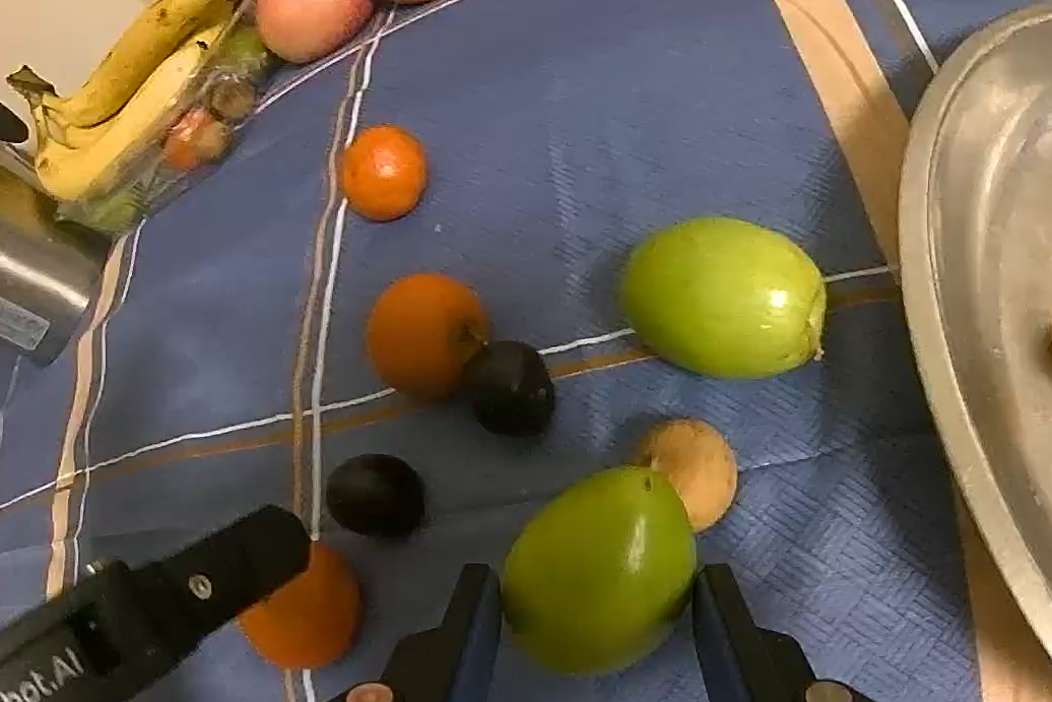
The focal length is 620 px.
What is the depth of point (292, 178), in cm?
26.4
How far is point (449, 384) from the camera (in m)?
0.174
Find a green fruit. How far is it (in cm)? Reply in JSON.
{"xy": [598, 569], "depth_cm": 11.0}
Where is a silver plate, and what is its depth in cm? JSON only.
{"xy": [980, 151], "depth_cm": 13.5}
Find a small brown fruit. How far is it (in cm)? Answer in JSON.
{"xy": [692, 467], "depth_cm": 13.7}
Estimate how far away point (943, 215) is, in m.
0.126
